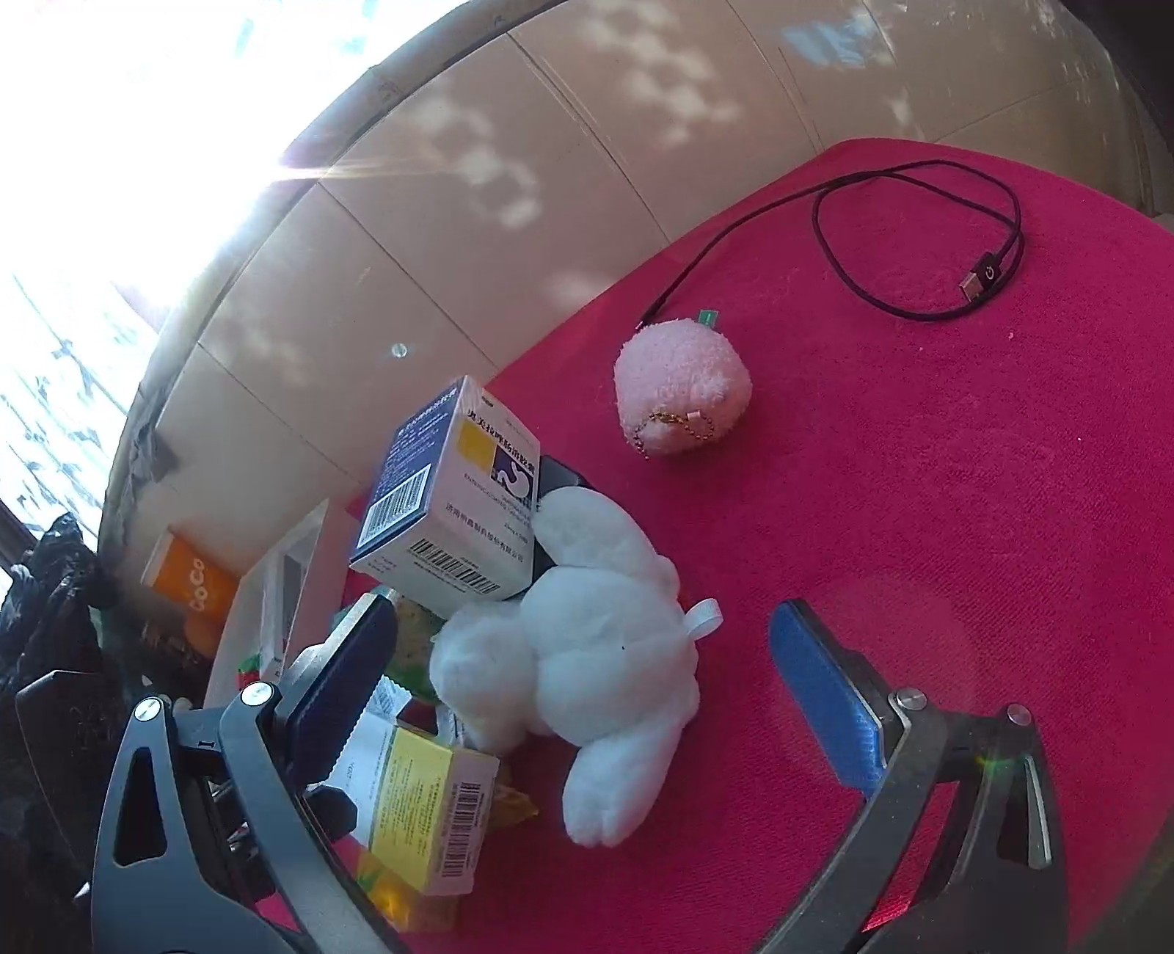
Query: Of the pink plush ball and the white plush, which has the smaller depth?
(a) the white plush (b) the pink plush ball
Result: (a) the white plush
Query: Planning a pinch grasp on the pink plush ball: how wide is it?
(a) 3.5 cm (b) 6.0 cm
Result: (b) 6.0 cm
Query: depth of the blue box
(a) 7.7 cm (b) 14.4 cm
Result: (b) 14.4 cm
Query: For this image, determine the depth of the cloth.
(a) 16.0 cm (b) 11.4 cm (c) 22.5 cm
Result: (b) 11.4 cm
